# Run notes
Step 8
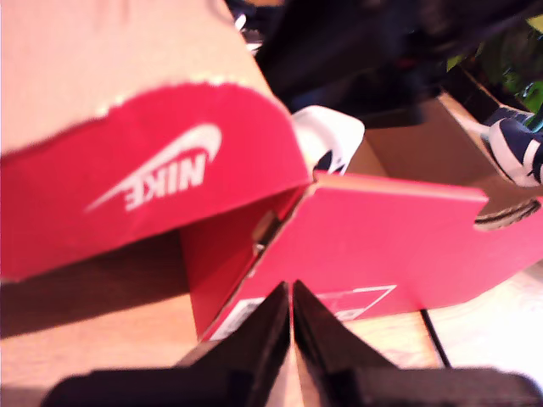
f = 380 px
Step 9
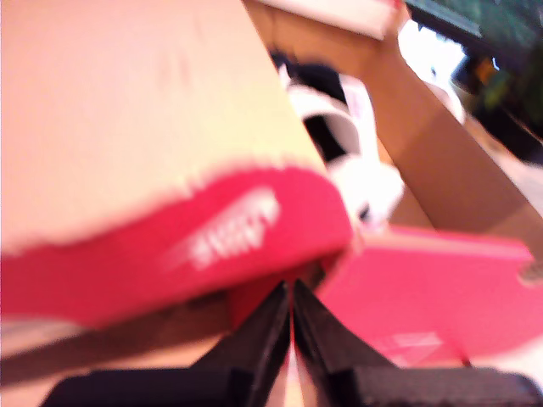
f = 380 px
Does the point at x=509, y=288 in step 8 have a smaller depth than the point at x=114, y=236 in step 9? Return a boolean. false
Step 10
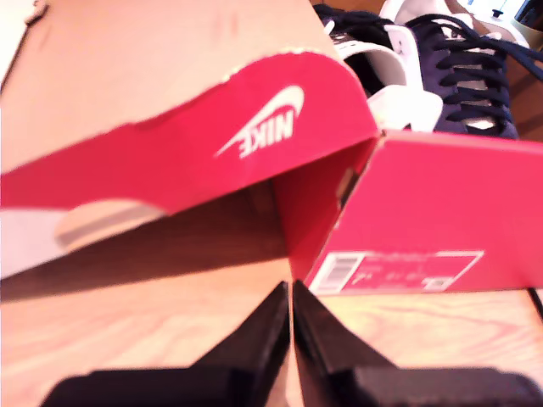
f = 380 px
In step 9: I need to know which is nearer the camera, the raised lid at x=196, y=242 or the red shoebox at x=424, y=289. raised lid
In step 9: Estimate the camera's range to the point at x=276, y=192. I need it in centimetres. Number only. 8.9
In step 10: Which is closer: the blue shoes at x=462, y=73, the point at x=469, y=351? point at x=469, y=351
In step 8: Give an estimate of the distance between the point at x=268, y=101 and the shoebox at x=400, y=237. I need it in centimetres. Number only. 9.8
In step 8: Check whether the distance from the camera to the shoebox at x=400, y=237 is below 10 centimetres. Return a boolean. false
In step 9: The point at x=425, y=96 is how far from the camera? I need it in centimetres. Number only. 37.5
